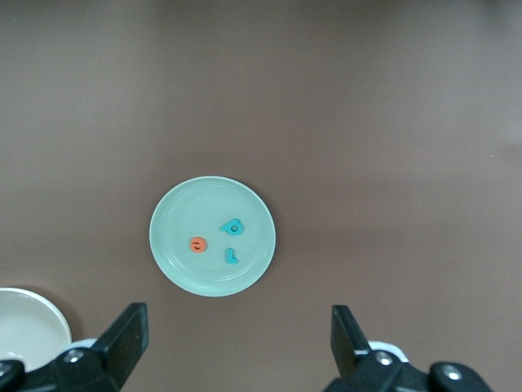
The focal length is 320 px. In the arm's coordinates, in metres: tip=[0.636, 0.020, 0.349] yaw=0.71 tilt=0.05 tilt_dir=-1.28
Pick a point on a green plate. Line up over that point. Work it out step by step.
Green plate: pixel (216, 210)
Going straight down, the gripper lands at: (258, 200)
Offset right in the picture ≈ -0.070 m
Offset up in the picture ≈ -0.018 m
Picture right, in the arm's axes = (cos(yaw), sin(yaw)) = (cos(0.71), sin(0.71)) = (0.758, 0.652)
Picture up, in the arm's axes = (-sin(yaw), cos(yaw)) = (-0.652, 0.758)
Move = offset right × picture right + offset up × picture up = -0.070 × (0.758, 0.652) + (-0.018) × (-0.652, 0.758) = (-0.041, -0.059) m
New position = tip + move = (0.636, 0.020) + (-0.041, -0.059) = (0.595, -0.039) m
Length of the move = √((-0.041)² + (-0.059)²) = 0.072 m
Lined up already (within 0.02 m)? 0.072 ≥ 0.02, so no
